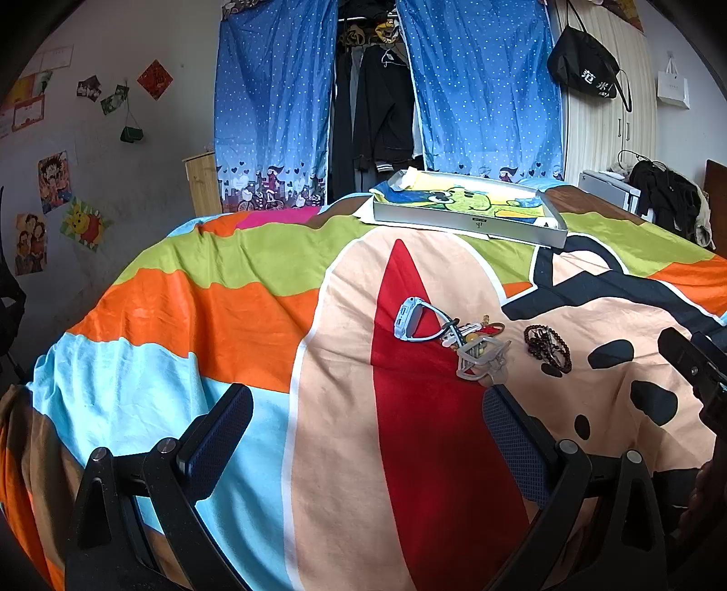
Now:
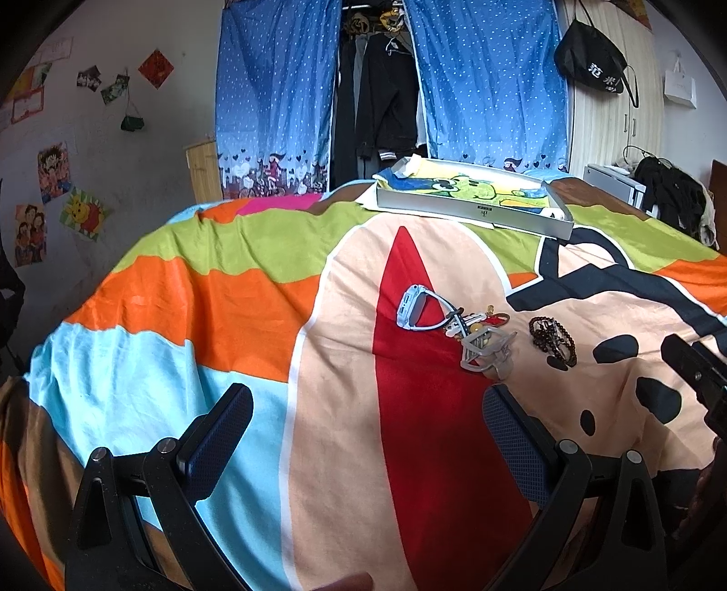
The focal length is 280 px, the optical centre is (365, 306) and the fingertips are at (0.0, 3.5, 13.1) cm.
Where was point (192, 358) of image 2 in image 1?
[196, 370]
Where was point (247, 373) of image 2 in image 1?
[249, 384]
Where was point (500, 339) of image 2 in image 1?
[495, 348]
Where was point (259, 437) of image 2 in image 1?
[262, 446]
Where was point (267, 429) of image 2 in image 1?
[270, 438]
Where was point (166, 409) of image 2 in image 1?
[171, 420]
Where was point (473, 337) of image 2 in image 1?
[468, 347]
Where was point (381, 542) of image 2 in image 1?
[381, 545]
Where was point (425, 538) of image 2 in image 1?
[424, 541]
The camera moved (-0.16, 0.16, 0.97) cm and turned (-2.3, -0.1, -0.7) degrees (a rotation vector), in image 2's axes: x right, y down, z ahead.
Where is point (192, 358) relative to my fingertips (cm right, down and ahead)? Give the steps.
Same point in image 1: (196, 370)
Lens distortion: too large to triangulate
Depth by eye ~ 23.7 cm
Right of the camera ~ -17.2 cm
Down from the camera ~ 5.2 cm
From the fingertips = (right, down, depth) - fingertips = (-17.2, 5.2, 23.7) - (0.0, 3.5, 13.1) = (-17.2, 1.7, 10.6) cm
Would the fingertips close on that exact spot? no
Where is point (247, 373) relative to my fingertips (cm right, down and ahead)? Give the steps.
Same point in image 1: (249, 384)
Lens distortion: small
With the camera's turn undone = (249, 384) rotated by (2.3, 0.1, 0.7) degrees = (250, 371)
Parallax in x = 250 - 247 = 3 px, too small to triangulate
Depth by eye ~ 24.4 cm
Right of the camera ~ -11.2 cm
Down from the camera ~ 6.3 cm
From the fingertips = (right, down, depth) - fingertips = (-11.2, 6.3, 24.4) - (0.0, 3.5, 13.1) = (-11.2, 2.8, 11.3) cm
Would the fingertips close on that exact spot? no
